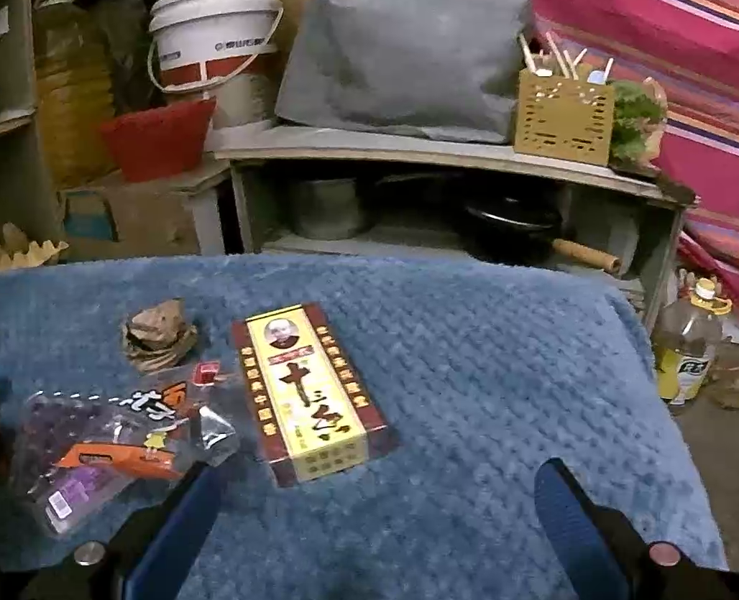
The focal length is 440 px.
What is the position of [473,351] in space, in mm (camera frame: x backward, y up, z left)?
(-273, -32, -66)

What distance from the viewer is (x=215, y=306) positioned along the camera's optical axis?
0.321m

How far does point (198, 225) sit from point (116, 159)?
254 mm

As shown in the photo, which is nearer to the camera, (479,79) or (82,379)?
(82,379)

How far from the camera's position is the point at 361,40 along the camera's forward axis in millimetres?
654

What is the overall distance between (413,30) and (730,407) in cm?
114.9

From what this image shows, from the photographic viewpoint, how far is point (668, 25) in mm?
686

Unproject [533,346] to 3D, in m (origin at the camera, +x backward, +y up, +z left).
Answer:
(-0.272, -0.029, -0.106)

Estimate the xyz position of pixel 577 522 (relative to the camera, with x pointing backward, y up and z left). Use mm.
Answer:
(-81, -48, -46)

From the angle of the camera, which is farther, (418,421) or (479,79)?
(479,79)

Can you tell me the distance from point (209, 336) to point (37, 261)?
61.5cm

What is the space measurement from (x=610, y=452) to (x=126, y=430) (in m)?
0.246

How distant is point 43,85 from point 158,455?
867 mm

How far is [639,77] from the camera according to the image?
779 mm

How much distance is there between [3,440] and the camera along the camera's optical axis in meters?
0.203

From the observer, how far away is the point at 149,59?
82.1cm

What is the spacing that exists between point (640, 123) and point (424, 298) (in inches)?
26.87

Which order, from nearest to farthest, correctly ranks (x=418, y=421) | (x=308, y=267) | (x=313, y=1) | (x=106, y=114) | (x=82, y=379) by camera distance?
(x=418, y=421) < (x=82, y=379) < (x=308, y=267) < (x=313, y=1) < (x=106, y=114)

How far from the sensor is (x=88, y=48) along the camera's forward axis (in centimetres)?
69.7

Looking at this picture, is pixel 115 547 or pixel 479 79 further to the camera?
pixel 479 79

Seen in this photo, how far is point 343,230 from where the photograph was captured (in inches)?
32.68

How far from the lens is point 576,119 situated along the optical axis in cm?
58.2

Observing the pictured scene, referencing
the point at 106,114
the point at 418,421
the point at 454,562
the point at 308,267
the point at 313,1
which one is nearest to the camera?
the point at 454,562
